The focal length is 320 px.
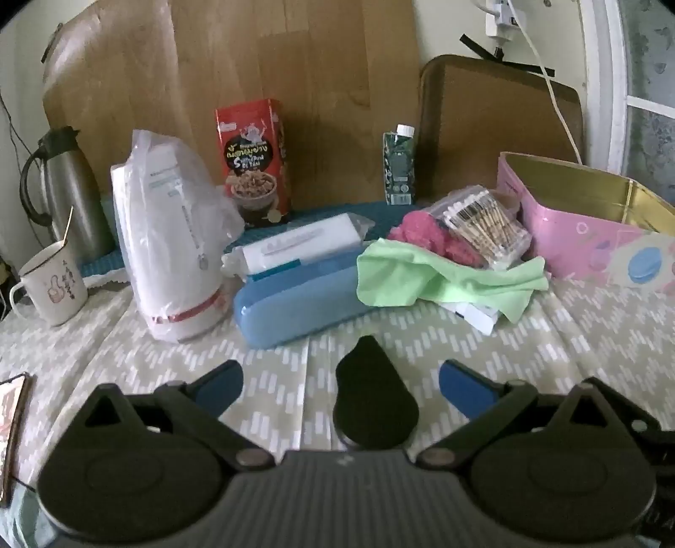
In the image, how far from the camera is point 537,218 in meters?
0.24

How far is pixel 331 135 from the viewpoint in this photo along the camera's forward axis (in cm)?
46.2

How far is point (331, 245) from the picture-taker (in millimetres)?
202

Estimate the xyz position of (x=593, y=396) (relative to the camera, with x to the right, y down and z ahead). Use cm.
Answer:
(7.2, 3.1, 6.6)

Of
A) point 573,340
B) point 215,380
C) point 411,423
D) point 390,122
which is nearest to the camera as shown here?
point 215,380

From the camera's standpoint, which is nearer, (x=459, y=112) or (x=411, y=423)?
(x=411, y=423)

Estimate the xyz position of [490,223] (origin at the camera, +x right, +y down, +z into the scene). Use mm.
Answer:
(118, -54, 232)

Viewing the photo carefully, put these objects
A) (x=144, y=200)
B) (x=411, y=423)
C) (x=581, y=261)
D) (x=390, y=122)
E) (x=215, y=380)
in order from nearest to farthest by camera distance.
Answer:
(x=215, y=380) → (x=411, y=423) → (x=144, y=200) → (x=581, y=261) → (x=390, y=122)

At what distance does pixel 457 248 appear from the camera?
0.771ft

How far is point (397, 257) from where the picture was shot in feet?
0.66

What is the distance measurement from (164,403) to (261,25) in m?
0.51

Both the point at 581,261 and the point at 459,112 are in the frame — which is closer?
the point at 581,261

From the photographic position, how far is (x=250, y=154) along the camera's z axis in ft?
1.22

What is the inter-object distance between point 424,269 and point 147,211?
7.52 inches

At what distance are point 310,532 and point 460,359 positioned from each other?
170 millimetres

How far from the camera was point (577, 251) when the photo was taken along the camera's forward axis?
9.14 inches

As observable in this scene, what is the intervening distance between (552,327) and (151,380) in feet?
0.95

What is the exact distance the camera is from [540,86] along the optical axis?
15.01 inches

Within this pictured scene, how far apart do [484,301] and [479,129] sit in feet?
1.27

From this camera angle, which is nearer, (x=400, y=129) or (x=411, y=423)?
(x=411, y=423)

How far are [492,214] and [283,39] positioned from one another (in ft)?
1.31

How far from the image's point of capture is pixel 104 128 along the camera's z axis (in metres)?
0.39

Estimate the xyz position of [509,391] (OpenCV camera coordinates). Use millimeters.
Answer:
(55, 34, 91)
